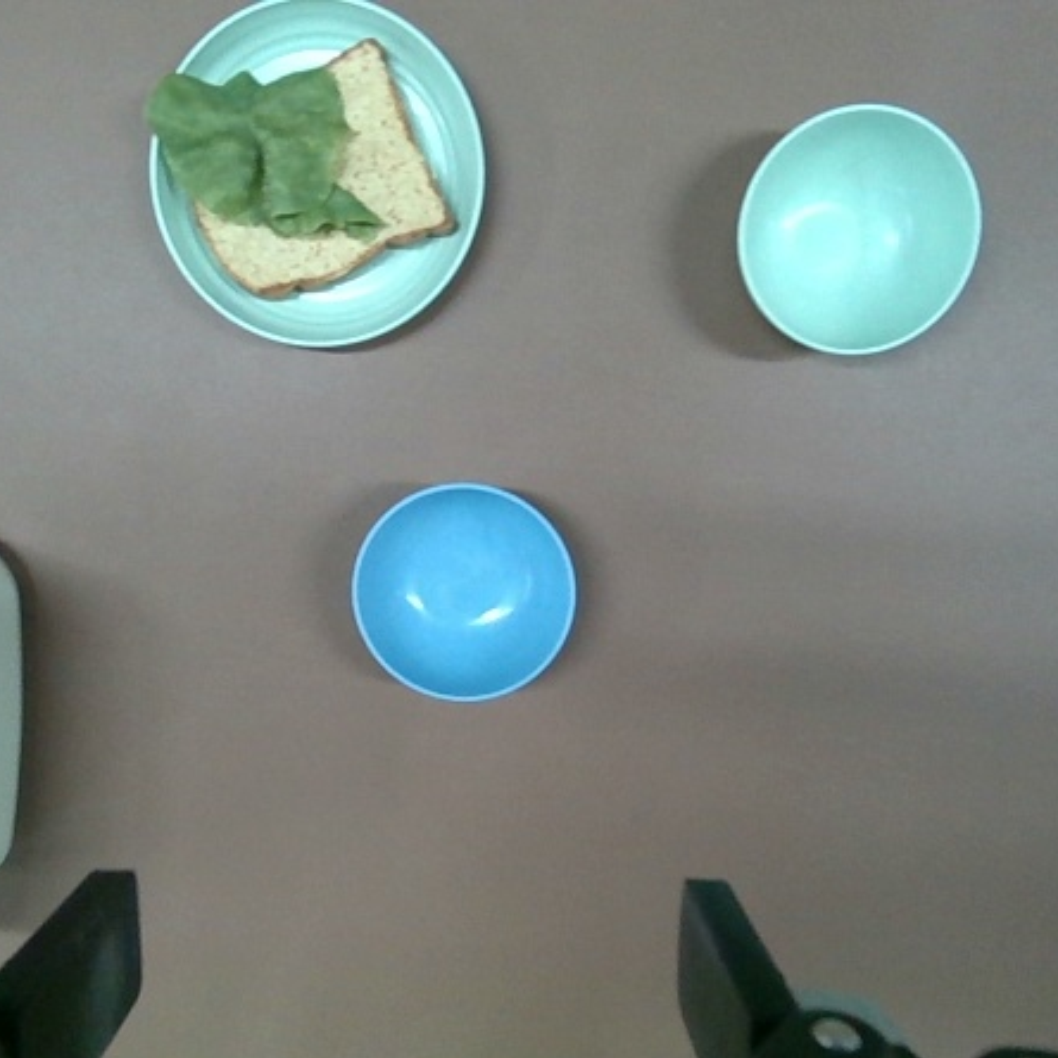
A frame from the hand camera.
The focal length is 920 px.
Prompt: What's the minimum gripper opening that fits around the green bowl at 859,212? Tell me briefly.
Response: The real width of the green bowl at 859,212 is roughly 13.5 cm.

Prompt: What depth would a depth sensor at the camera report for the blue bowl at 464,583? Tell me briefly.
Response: In this image, the depth of the blue bowl at 464,583 is roughly 60.6 cm.

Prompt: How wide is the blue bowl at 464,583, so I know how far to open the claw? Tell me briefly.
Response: The true width of the blue bowl at 464,583 is 13.6 cm.

